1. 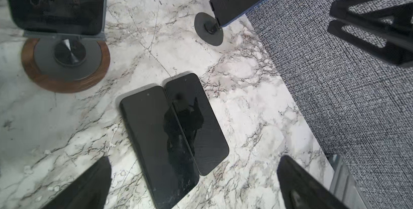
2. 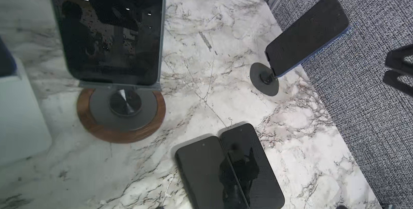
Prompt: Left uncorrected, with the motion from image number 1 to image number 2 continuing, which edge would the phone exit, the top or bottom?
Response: bottom

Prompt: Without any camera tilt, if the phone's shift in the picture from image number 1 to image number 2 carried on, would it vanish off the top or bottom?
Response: bottom

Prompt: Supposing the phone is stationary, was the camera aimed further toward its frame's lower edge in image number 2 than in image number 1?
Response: no

